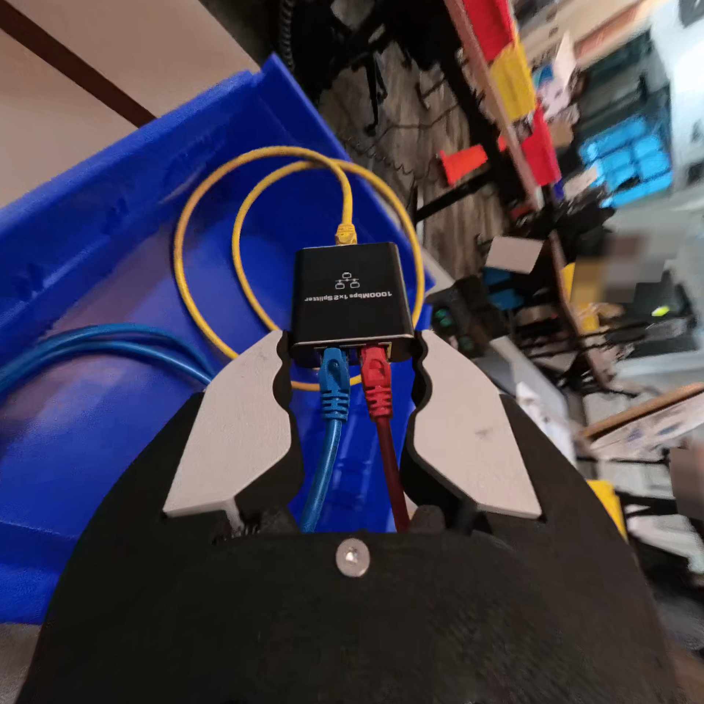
Comparing how far the point at (425, 590) and the point at (142, 433) are from the camera, the nearer is the point at (425, 590).
From the viewpoint of this photo, the point at (368, 431) is 0.230 metres away.
The camera sees the point at (223, 100) at a depth of 0.157 metres.
Along the camera's viewing axis, the point at (567, 131) is 3.481 metres out.
The distance from the camera to the point at (350, 124) is 1.783 metres.
